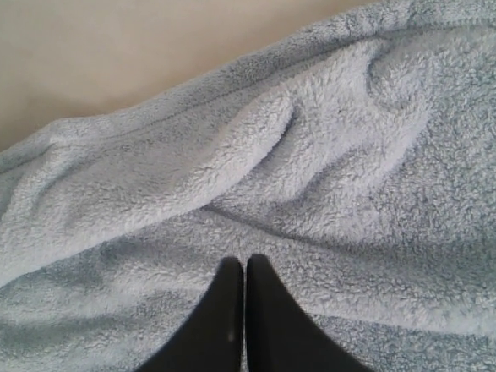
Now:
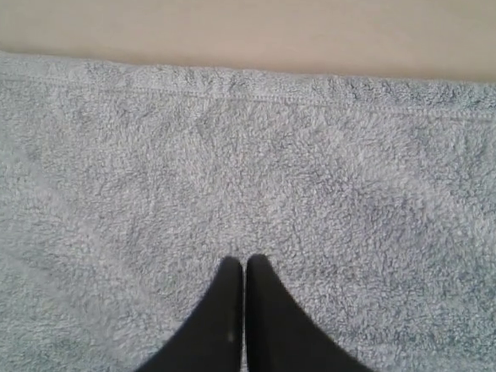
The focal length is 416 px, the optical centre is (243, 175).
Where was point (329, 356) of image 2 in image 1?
on the gripper
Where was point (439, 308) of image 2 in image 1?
out of view
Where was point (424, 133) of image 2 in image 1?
out of view
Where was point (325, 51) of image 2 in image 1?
out of view
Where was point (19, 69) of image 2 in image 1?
out of view
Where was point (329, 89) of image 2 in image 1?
out of view
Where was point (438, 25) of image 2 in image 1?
out of view
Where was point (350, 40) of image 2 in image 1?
out of view
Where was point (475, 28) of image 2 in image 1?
out of view
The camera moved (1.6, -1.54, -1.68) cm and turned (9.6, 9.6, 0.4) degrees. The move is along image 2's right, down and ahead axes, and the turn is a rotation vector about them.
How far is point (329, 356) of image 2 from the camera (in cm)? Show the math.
In image 1: it moves with the camera, so can't triangulate
Depth by eye ≈ 7.0 cm
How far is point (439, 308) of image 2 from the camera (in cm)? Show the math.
In image 1: out of view, so can't triangulate
Depth by eye ≈ 21.5 cm
